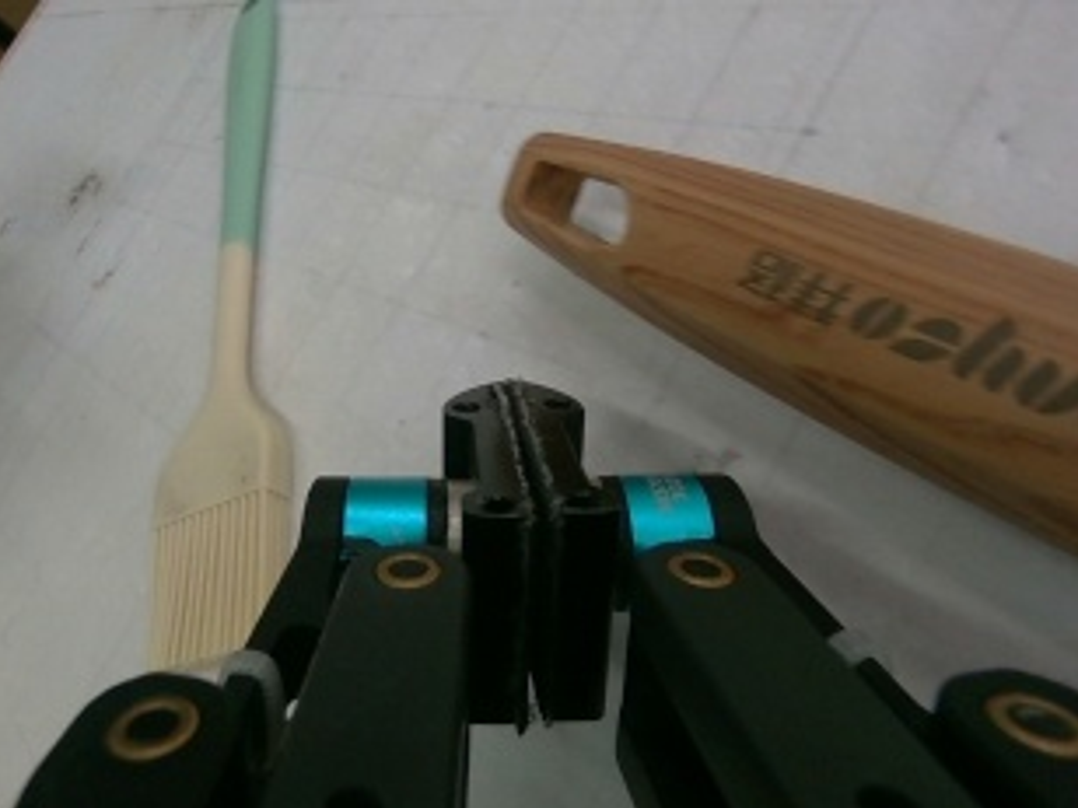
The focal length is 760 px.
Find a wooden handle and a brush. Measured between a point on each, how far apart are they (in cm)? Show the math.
Wooden handle: at (974, 355), depth ~ 7.3 cm
Brush: at (222, 505), depth ~ 14.3 cm
Gap across the image ~ 9.4 cm
Depth gap = 14.3 - 7.3 = 7.0 cm
Distance = sqrt(gap across the image**2 + depth gap**2) = sqrt(9.4**2 + 7.0**2) = 11.7 cm
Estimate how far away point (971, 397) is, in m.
0.073
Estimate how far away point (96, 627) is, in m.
0.164
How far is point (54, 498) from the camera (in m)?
0.194
